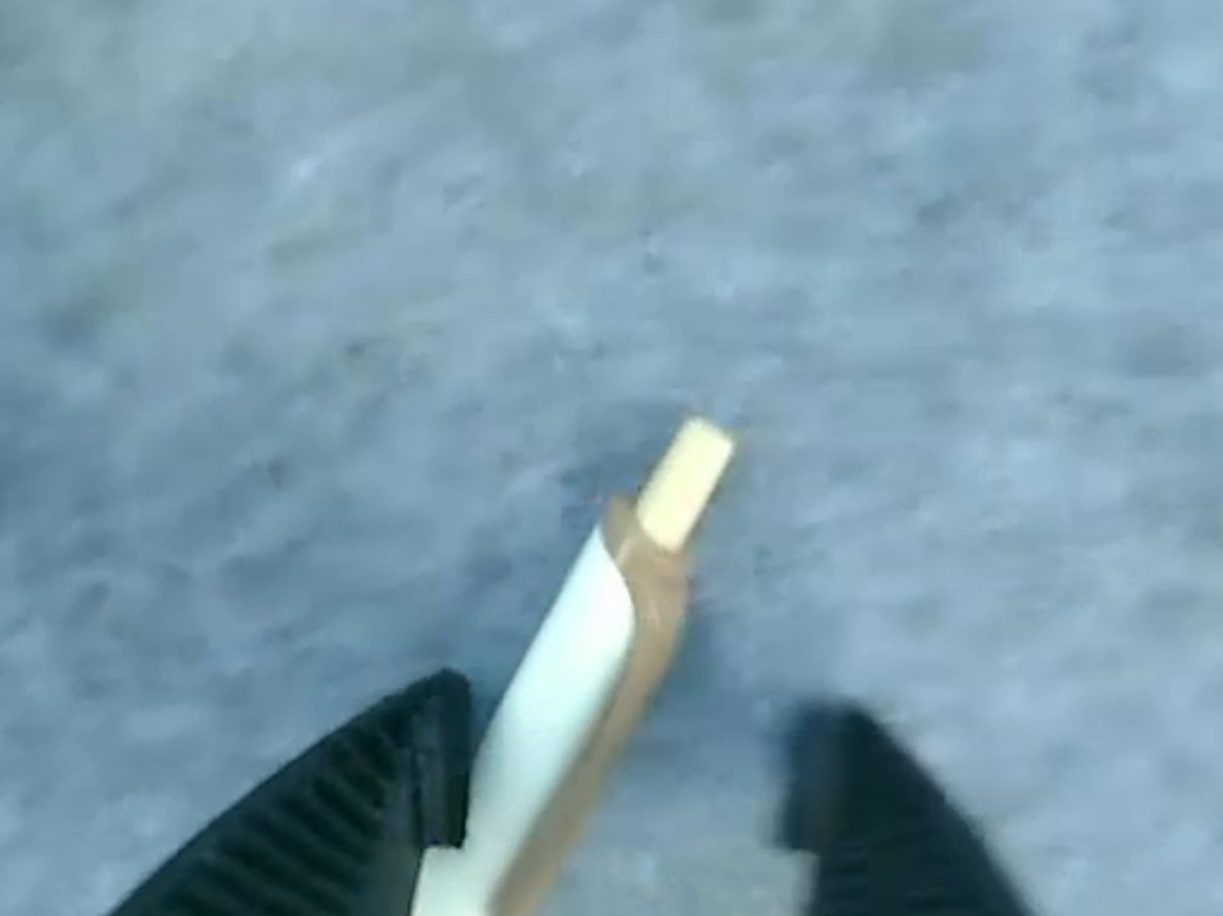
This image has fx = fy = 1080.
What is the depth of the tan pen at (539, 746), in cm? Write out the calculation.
Actual size ≈ 1.4 cm
Edge pixels: (492, 721), (604, 781)
Size in the image = √((604 - 492)² + (781 - 721)²) = 127 px
Distance = focal length · actual size / size in the image = 1080 · 1.4 / 127 = 11.9 cm
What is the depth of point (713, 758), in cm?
12.4
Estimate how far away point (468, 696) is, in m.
0.12
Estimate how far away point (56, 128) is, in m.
0.10
